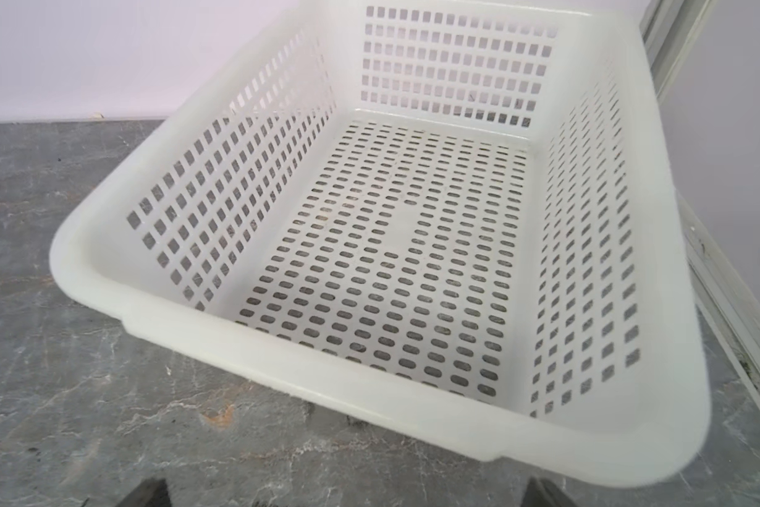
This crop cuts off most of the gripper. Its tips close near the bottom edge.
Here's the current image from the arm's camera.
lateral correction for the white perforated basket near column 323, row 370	left by 5 mm
